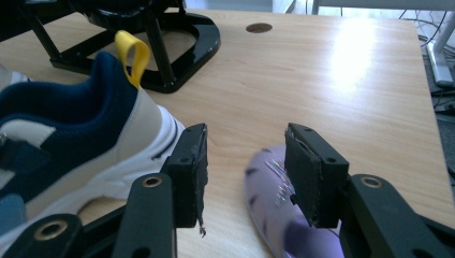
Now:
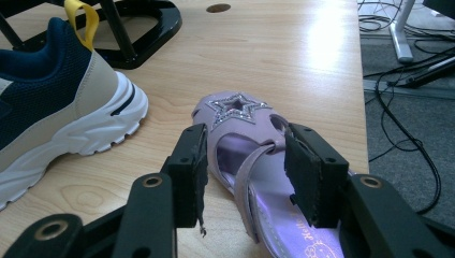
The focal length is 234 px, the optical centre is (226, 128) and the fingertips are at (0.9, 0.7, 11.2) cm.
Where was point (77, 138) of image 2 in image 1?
[114, 183]
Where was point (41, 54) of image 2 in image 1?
[85, 89]
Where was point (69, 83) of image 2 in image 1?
[112, 127]
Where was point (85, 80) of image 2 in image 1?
[129, 122]
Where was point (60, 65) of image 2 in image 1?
[106, 108]
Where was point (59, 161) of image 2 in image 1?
[92, 204]
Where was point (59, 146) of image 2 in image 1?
[94, 191]
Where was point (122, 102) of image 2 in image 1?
[165, 145]
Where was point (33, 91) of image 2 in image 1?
[75, 139]
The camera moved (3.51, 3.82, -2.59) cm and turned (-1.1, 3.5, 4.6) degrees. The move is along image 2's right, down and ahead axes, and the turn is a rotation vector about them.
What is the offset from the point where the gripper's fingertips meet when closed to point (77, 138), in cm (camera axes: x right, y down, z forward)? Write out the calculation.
Match in image 1: (114, 183)
Lens distortion: small
Corrected for the turn = (114, 183) rotated by (1.1, -3.5, -4.6) degrees = (101, 190)
Parallax in y = 190 - 138 = 52 px
Pixels from centre = 190 - 128 = 62 px
Depth = (focal length * move down - pixels from centre * move ahead) / parallax = (234 * 3.82 - 62 * (-2.59)) / 52 = (893.88 - (-160.58)) / 52 = 1054.46 / 52 = 20.3 cm
Right of the camera = (x - centre x) * depth / focal length = (77 - 226) * 20.3 / 234 = -12.9 cm
Down from the camera = (y - centre y) * depth / focal length = (138 - 128) * 20.3 / 234 = 0.9 cm
Offset = (right, down, depth) - fingertips = (-12.9, 0.9, 20.3) - (0.9, 0.7, 11.2) = (-13.8, 0.2, 9.1) cm
Is that point where the fingertips would close? no
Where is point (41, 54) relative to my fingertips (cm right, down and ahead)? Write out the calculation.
Match in image 1: (85, 89)
Lens distortion: small
Corrected for the turn = (85, 89) rotated by (1.1, -3.5, -4.6) degrees = (61, 95)
Parallax in y = 95 - 54 = 41 px
Pixels from centre = 95 - 128 = -33 px
Depth = (focal length * move down - pixels from centre * move ahead) / parallax = (234 * 3.82 - (-33) * (-2.59)) / 41 = (893.88 - 85.47) / 41 = 808.41 / 41 = 19.7 cm
Right of the camera ~ -15.8 cm
Down from the camera ~ -6.3 cm
Offset = (right, down, depth) - fingertips = (-15.8, -6.3, 19.7) - (0.9, 0.7, 11.2) = (-16.7, -7.0, 8.5) cm
Is that point where the fingertips would close? no
